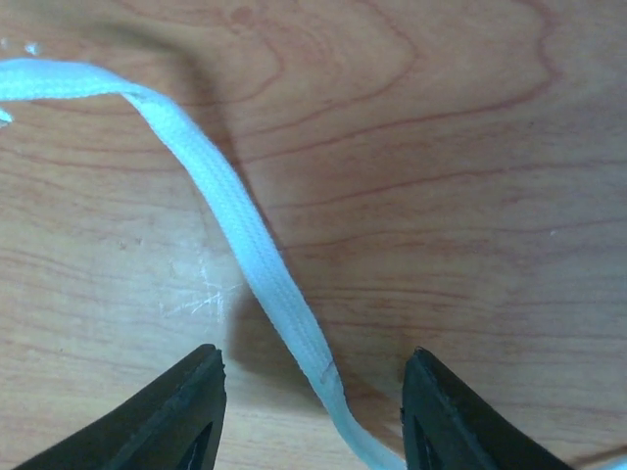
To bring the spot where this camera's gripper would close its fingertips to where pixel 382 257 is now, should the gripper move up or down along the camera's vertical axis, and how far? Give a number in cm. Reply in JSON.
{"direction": "up", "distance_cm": 2.8}

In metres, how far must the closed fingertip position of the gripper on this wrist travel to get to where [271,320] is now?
0.017

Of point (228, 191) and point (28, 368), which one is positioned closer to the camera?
point (228, 191)

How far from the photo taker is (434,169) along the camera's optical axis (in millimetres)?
87

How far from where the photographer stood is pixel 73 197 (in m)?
0.100

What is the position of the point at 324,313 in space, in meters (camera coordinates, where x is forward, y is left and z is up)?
(0.098, -0.003, -0.020)

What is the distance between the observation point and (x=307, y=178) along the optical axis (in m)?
0.091

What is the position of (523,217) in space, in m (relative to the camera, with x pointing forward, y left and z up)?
(0.087, -0.048, 0.004)

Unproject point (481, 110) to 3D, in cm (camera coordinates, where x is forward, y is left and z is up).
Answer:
(8.2, -3.6, 2.7)

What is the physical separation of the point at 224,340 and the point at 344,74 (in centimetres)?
7.4

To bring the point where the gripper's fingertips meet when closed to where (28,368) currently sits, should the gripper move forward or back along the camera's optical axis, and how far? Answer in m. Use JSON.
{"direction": "forward", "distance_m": 0.020}

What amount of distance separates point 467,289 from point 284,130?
58mm

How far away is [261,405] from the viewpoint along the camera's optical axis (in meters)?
0.108

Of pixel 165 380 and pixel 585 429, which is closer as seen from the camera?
pixel 165 380

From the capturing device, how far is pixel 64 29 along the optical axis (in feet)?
0.294

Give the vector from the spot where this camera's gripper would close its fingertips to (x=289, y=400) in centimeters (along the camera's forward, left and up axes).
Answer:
(1.1, 0.8, -1.2)

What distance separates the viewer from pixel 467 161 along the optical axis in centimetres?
8.5

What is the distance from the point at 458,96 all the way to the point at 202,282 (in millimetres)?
76

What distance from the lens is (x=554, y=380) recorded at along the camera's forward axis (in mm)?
95

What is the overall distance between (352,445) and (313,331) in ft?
0.113

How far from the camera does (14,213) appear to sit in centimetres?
10.3

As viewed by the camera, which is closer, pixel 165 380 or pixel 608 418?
pixel 165 380

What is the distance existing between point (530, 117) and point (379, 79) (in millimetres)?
33

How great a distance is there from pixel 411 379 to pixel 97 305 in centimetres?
8.6

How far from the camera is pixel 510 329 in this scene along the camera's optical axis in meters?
0.093
